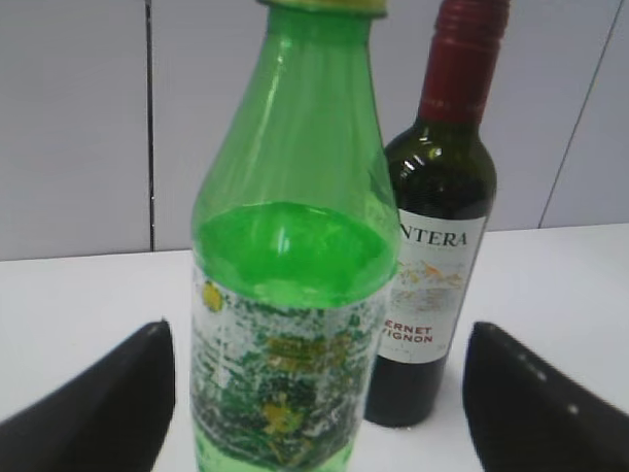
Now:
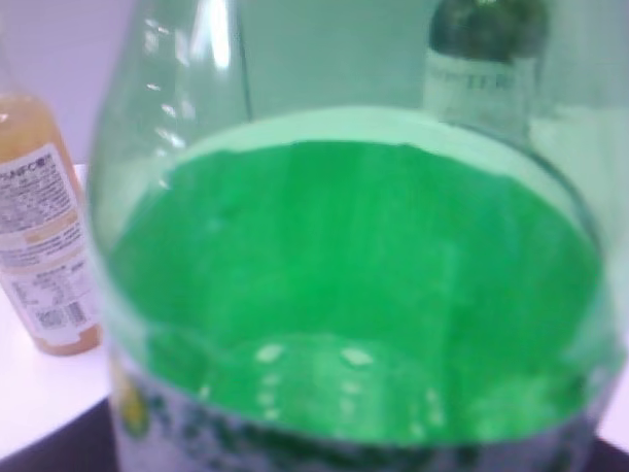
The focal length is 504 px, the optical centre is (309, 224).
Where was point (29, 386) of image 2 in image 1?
out of view
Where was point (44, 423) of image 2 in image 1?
out of view
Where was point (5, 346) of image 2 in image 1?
out of view
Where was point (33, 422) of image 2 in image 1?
out of view
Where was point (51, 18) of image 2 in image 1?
out of view
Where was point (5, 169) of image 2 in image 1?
out of view
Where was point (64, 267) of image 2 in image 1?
out of view
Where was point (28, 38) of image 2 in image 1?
out of view
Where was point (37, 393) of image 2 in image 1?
out of view
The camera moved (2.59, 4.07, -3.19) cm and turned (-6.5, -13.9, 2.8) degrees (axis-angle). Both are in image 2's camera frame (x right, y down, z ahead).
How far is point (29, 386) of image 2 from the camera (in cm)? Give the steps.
Same point in image 1: out of view, so can't triangulate
Depth by eye: about 24.8 cm
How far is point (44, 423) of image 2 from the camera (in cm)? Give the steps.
Same point in image 1: out of view, so can't triangulate
Depth by eye: about 23.1 cm
